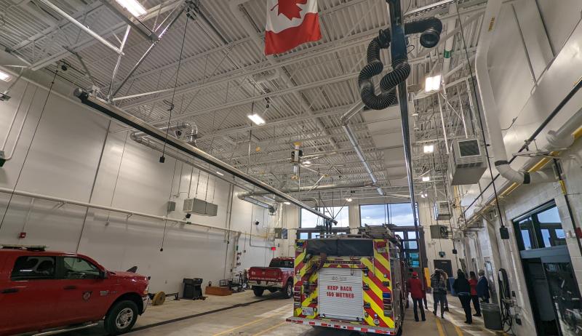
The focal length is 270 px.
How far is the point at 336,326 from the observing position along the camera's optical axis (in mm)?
5234

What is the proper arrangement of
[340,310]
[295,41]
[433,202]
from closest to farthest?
[295,41], [340,310], [433,202]

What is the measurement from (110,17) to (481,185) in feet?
32.0

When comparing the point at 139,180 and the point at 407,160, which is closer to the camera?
the point at 407,160

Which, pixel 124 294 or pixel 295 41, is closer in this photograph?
pixel 295 41

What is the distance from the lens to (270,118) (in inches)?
399

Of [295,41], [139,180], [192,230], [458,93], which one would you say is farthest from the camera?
[192,230]

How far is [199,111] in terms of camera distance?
333 inches

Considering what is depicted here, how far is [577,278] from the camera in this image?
3.63 m

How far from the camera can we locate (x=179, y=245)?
1195 cm

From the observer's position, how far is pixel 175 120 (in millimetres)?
9602

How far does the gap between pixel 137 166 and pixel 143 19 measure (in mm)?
7296

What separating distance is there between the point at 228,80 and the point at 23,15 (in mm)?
4435

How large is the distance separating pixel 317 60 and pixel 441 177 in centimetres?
1132

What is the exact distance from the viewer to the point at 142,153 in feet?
35.9

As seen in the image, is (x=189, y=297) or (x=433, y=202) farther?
(x=433, y=202)

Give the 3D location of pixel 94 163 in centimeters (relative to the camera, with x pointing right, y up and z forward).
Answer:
(-662, 16, 903)

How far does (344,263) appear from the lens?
561 centimetres

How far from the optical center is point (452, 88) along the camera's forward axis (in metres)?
8.62

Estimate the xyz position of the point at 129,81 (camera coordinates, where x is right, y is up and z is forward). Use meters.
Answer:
(-4.89, 2.62, 8.10)

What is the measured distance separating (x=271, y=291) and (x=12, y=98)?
10928 millimetres

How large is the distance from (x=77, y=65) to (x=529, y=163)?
10.8 m

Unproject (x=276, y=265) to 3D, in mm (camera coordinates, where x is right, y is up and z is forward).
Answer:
(-708, -4845, 13391)
